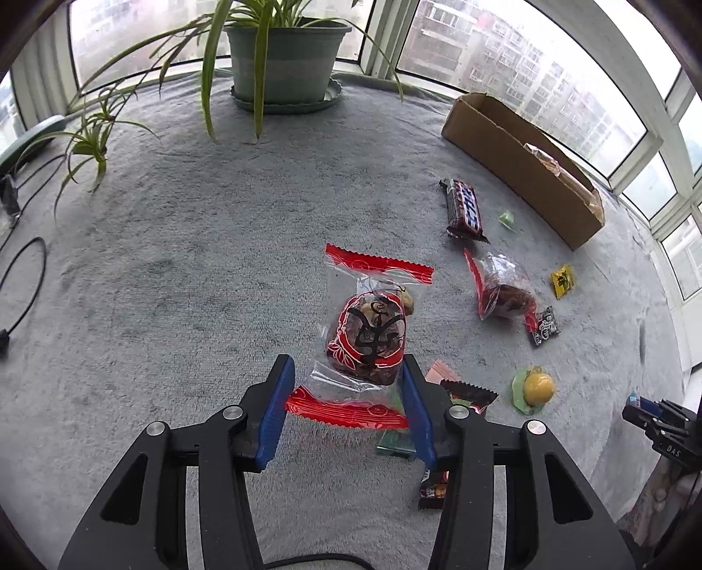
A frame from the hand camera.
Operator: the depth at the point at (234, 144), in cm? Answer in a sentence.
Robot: The z-distance from the camera to the point at (234, 144) is 22.6 centimetres.
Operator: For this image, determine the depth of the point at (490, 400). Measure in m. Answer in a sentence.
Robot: The range from the camera to the point at (490, 400) is 0.143 metres.
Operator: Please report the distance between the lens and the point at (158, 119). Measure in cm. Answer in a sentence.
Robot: The distance from the camera to the point at (158, 119) is 23.6 centimetres.
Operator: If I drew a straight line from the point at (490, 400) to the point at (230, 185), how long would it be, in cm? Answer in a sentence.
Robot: Taking depth into account, the point at (490, 400) and the point at (230, 185) are 25.3 centimetres apart.
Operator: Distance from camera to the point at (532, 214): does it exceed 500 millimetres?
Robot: nope
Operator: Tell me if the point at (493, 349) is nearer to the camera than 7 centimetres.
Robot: nope
